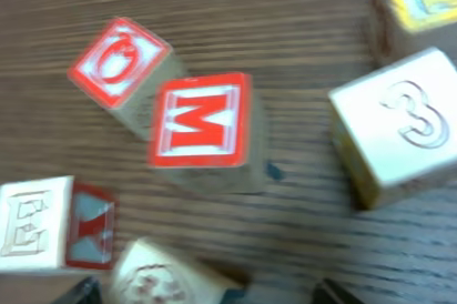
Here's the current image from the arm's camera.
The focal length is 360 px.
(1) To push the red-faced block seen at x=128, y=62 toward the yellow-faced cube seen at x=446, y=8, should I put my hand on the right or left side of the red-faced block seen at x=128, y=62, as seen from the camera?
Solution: left
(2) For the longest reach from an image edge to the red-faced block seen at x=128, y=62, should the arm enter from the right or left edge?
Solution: right
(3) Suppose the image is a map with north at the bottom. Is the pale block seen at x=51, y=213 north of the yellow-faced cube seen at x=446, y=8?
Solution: yes
